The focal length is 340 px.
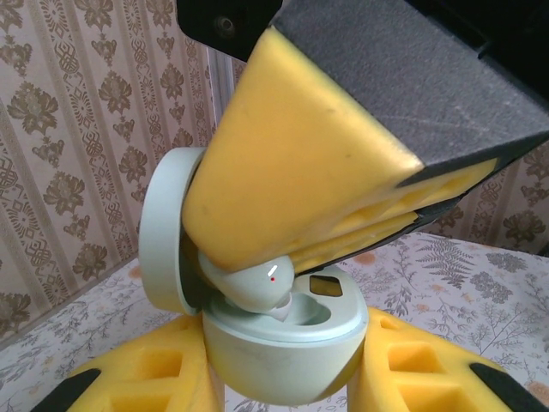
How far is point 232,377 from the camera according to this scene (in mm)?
74

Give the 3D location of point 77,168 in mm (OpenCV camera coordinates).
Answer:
(-334, -63, 553)

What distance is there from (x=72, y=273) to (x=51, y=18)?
40.2cm

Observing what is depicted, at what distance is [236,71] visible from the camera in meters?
0.796

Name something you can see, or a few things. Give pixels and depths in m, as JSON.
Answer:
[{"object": "earbud", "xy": [256, 287], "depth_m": 0.063}, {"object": "pale green charging case", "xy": [292, 348], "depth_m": 0.067}]

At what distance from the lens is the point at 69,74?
0.516m

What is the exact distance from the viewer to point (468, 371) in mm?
65

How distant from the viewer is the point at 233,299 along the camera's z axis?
68mm

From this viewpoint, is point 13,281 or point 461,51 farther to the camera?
point 13,281

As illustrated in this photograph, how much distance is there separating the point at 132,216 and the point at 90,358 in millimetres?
296

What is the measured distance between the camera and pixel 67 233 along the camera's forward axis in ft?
1.830

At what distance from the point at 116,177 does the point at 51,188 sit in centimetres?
11.7

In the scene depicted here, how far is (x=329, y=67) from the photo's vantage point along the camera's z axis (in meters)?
0.053

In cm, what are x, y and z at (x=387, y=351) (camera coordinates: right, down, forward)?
(2.4, 3.1, 7.2)

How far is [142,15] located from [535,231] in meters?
0.849

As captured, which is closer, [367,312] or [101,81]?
[367,312]

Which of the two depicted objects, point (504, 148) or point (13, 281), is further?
point (13, 281)

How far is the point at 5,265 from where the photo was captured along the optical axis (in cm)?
48.4
